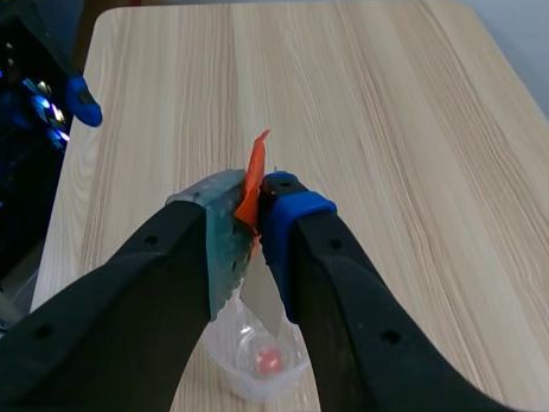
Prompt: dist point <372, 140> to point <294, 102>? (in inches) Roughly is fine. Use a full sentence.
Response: A straight line from point <372, 140> to point <294, 102> would be 4 inches long.

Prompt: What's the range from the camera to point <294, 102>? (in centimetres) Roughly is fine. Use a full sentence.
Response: The estimated depth of point <294, 102> from the camera is 59 centimetres.

